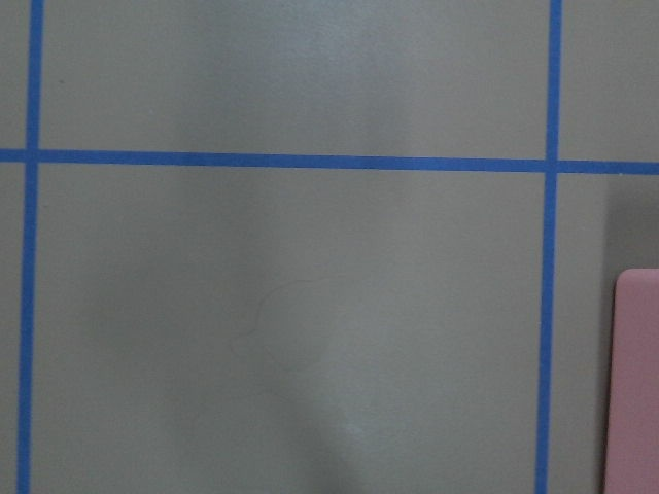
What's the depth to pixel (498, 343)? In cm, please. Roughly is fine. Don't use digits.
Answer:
Thirty-seven centimetres
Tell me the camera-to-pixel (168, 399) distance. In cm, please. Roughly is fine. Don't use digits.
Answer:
Thirty-six centimetres
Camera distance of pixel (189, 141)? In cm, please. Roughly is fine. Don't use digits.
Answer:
Thirty-six centimetres
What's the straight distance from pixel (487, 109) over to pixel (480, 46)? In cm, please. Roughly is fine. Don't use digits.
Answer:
Five centimetres
